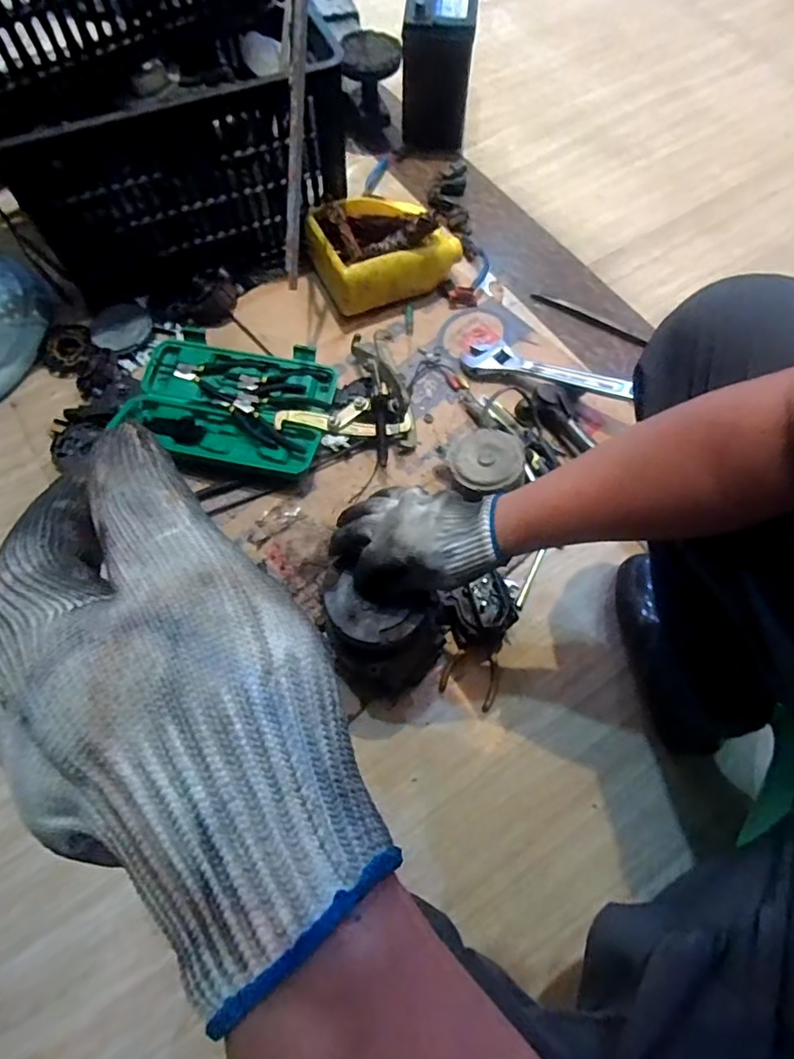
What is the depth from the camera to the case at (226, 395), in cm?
79.5
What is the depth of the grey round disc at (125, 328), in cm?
86.4
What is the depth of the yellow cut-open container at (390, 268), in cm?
87.4
